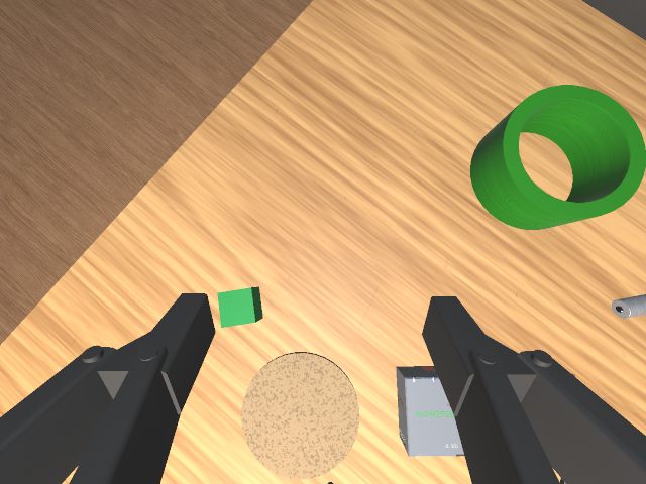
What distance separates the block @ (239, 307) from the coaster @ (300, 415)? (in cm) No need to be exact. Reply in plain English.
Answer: 10 centimeters
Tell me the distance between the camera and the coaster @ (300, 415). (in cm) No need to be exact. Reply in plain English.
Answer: It's roughly 23 centimeters from the lens.
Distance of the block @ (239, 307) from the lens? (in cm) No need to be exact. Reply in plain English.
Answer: 22 centimeters, roughly.
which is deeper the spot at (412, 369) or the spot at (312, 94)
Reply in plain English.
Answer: The more distant is the spot at (312, 94).
